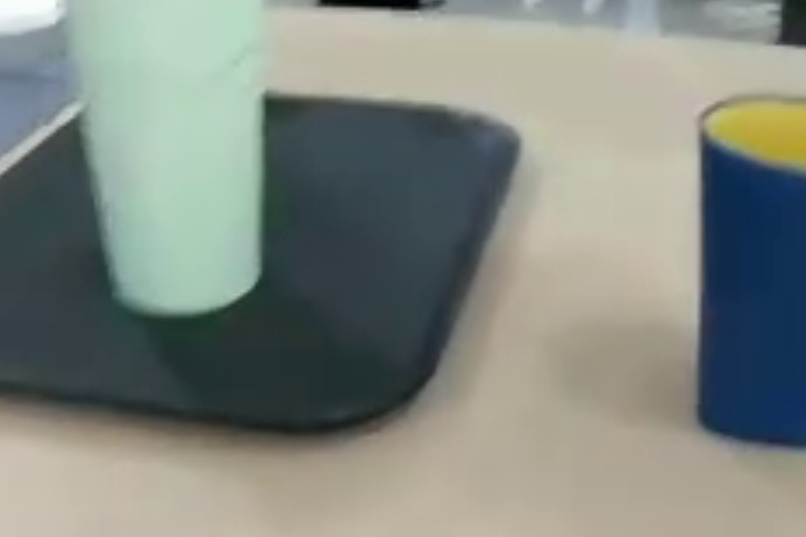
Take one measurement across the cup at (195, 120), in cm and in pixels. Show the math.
Physical size ≈ 7.6 cm
Endpoints: (81, 120), (263, 120)
Size in the image = 263 - 81 = 182 px
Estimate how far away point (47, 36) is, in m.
1.147
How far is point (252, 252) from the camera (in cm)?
56.3
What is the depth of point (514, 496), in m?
0.437
